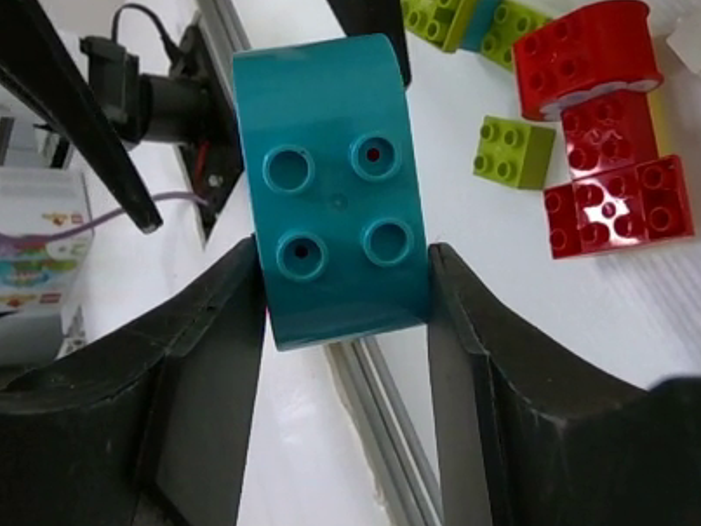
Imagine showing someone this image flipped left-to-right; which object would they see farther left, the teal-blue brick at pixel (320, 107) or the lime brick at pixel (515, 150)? the lime brick
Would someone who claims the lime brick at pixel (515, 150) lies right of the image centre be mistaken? no
